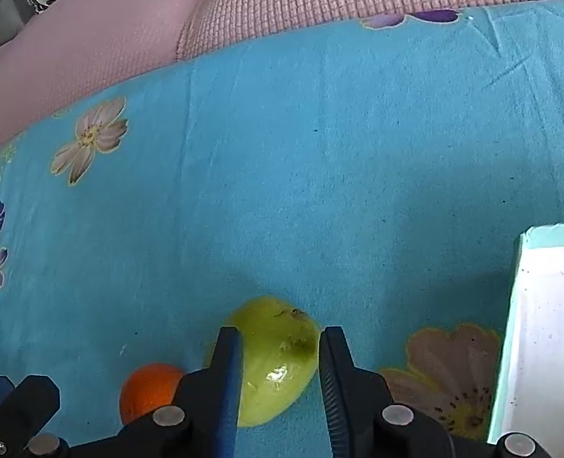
**Question:** Tell me if the spot at pixel column 38, row 224 is nearer to the camera than 5 inches.
**Answer:** No.

**Question:** Tell me if the spot at pixel column 269, row 454 is nearer to the camera than 10 inches.
**Answer:** Yes.

**Question:** Tell me if the spot at pixel column 68, row 181 is nearer to the camera than 6 inches.
**Answer:** No.

**Question:** Tell me if the spot at pixel column 552, row 255 is nearer to the camera than 1.9 inches.
**Answer:** No.

**Question:** Tell me if the spot at pixel column 115, row 397 is nearer to the camera than 17 inches.
**Answer:** Yes.

